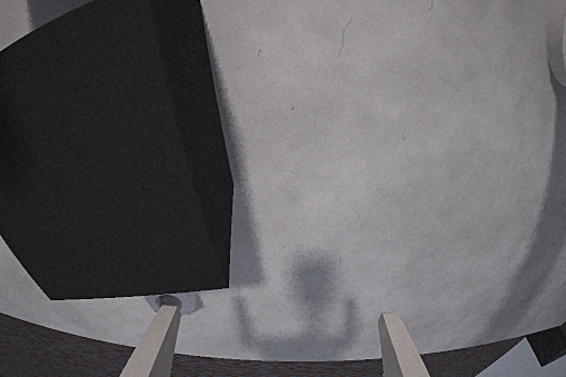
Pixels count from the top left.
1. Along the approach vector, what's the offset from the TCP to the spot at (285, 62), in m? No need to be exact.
Approx. 0.10 meters
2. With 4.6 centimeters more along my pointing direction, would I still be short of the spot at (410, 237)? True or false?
True
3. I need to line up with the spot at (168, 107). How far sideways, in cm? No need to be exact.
3 centimeters left
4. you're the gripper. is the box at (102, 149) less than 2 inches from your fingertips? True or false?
False
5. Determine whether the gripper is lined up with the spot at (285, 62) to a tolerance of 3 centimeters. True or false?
False
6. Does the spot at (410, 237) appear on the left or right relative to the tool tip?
Right
